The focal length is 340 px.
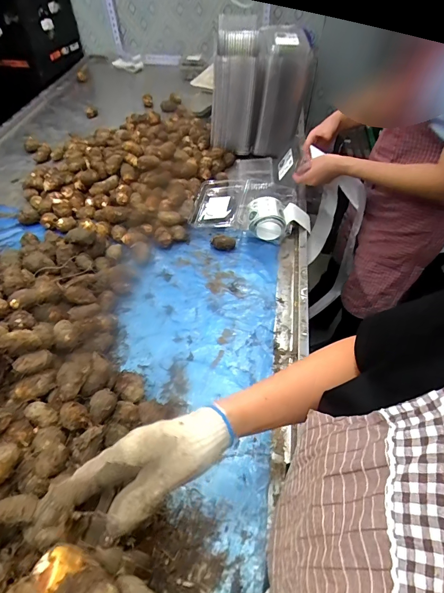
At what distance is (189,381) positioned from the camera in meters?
0.60

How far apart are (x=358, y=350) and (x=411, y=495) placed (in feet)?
0.58

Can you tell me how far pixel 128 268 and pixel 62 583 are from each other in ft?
1.86

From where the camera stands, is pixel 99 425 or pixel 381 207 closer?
pixel 99 425

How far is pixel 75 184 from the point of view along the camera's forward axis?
895 mm

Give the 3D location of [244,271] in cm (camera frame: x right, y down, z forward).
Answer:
(5.2, -5.6, 76.9)

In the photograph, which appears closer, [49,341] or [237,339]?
[49,341]

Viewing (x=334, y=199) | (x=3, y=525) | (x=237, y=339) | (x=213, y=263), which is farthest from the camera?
(x=334, y=199)

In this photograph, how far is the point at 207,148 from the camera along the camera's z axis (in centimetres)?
102.8

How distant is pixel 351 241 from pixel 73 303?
80.0 cm

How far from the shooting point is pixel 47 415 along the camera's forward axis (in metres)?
0.51

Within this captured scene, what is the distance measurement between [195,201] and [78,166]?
335mm

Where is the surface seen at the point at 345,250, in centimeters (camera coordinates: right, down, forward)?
(39.3, -14.6, 107.1)

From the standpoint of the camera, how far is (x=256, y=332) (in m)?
0.68

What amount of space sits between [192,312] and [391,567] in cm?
54.2

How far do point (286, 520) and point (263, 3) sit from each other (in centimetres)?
185.0

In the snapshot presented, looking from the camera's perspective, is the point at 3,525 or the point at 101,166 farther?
the point at 101,166

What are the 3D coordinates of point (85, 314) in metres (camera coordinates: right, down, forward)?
(-0.261, 0.035, 0.644)

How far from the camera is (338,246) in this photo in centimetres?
118.9

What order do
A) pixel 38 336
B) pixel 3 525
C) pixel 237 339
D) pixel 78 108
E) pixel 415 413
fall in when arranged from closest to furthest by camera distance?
pixel 415 413
pixel 3 525
pixel 38 336
pixel 237 339
pixel 78 108

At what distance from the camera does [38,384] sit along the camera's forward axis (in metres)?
0.53

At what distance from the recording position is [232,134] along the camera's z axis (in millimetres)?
1016

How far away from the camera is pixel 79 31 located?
1534 mm
